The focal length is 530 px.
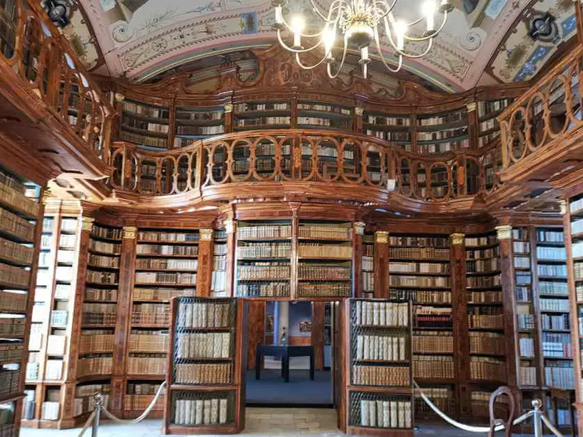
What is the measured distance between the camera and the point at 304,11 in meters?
8.72

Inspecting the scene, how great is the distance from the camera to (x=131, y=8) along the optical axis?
809 centimetres

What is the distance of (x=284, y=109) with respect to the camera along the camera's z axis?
8.80 metres

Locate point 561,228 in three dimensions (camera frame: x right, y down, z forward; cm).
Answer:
(379, 14, 750)

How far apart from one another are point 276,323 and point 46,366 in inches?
254

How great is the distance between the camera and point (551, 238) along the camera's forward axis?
7.47m

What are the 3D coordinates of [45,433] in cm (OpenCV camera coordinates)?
(-300, 262, 654)

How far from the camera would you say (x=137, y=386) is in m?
7.64

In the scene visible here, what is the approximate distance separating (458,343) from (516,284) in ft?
4.02

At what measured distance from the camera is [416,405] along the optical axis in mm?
7677

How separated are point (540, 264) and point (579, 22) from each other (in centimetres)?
402

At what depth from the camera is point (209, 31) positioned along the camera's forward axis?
29.1 feet

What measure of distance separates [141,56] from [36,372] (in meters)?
5.04

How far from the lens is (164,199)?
729cm

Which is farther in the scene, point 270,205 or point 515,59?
point 515,59

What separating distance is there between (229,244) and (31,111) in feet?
11.8

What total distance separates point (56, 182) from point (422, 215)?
4927mm

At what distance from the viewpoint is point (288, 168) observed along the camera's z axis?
8.24 meters

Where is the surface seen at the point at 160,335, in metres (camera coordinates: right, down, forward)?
(-1.89, 1.69, 7.70)

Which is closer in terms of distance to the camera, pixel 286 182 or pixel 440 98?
pixel 286 182

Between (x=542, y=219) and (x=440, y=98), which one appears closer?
(x=542, y=219)
